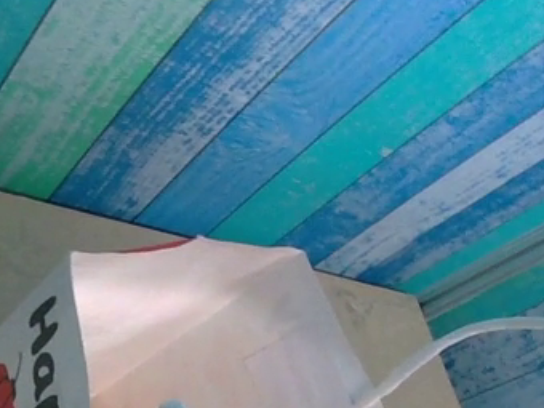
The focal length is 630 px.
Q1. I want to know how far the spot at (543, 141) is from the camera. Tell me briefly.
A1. Around 0.731 m.

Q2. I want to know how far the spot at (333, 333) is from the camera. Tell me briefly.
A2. Around 0.252 m.

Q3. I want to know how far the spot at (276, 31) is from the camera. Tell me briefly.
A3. Around 0.491 m.

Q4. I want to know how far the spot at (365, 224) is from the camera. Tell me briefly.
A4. Around 0.777 m.

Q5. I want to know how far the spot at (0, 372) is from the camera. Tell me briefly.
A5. Around 0.191 m.

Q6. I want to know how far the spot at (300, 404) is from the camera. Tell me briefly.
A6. Around 0.258 m.

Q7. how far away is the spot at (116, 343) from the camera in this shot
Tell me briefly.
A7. Around 0.263 m.

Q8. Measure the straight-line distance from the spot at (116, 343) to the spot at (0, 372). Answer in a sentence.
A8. They're about 0.075 m apart.

